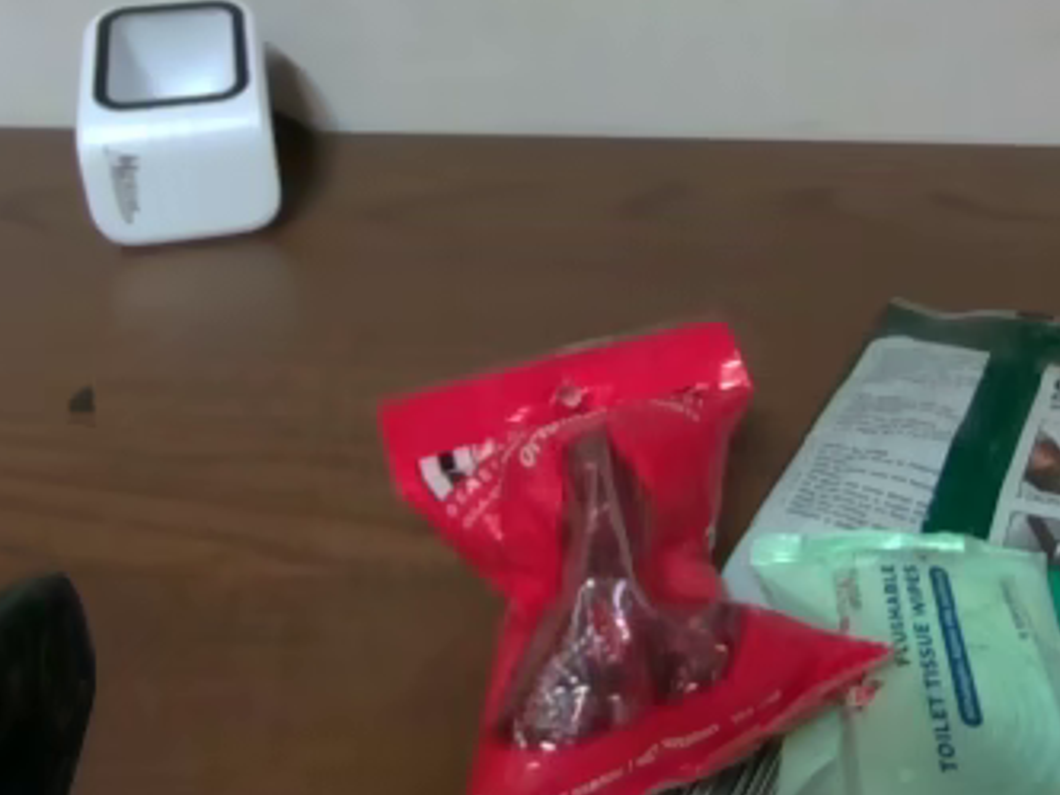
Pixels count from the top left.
- Moving the red snack packet at (553, 458) horizontally to reach the pale green wipes pack at (943, 767): right or left?
= right
- To reach where the red snack packet at (553, 458) sits, must the white barcode scanner at (170, 119) move closer to the camera or farther from the camera?
= closer
- What is the camera-frame offset (left/right, up/down, forward/back) of the pale green wipes pack at (943, 767) relative to the white barcode scanner at (170, 119)? [mm]
= 270 right, 179 down and 249 back
- From the red snack packet at (553, 458), is the white barcode scanner at (170, 119) down or up in the frame?
= up
- Hey, can you tell me if the white barcode scanner at (170, 119) is narrower than 110 millimetres?
= Yes
